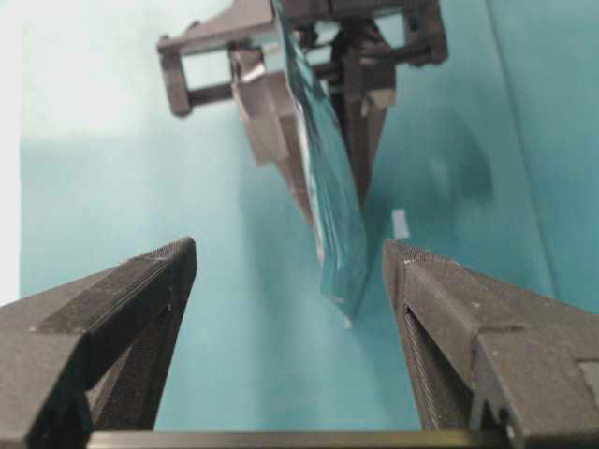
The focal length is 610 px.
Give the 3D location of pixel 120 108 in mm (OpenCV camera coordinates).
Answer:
(-121, -87, 419)

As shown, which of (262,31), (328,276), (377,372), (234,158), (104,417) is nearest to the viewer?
(104,417)

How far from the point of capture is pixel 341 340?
0.368 metres

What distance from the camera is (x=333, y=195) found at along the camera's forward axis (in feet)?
0.737

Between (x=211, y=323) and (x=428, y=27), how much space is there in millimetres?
212

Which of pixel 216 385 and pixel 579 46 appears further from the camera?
pixel 579 46

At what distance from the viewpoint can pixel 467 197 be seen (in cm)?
38.7

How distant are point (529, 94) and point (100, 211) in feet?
0.963

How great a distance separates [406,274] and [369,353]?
0.240 m

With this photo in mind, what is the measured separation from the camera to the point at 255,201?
0.395 metres

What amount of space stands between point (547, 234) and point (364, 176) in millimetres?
135

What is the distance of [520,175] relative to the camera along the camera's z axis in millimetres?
389

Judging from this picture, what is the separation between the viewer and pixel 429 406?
4.88 inches

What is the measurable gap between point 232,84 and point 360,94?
0.211 feet

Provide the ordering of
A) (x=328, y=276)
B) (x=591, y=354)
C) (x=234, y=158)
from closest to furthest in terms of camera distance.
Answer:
1. (x=591, y=354)
2. (x=328, y=276)
3. (x=234, y=158)

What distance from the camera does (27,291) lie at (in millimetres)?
389

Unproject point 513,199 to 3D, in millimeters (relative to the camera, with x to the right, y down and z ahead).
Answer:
(138, -21, 385)

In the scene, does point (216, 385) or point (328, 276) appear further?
point (216, 385)

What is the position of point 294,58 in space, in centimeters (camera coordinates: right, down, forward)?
(-0.1, -6.7, 23.3)

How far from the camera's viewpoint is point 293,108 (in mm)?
302

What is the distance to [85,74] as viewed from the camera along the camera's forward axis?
42.8 centimetres

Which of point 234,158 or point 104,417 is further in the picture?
point 234,158

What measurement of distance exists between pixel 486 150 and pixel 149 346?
317 millimetres
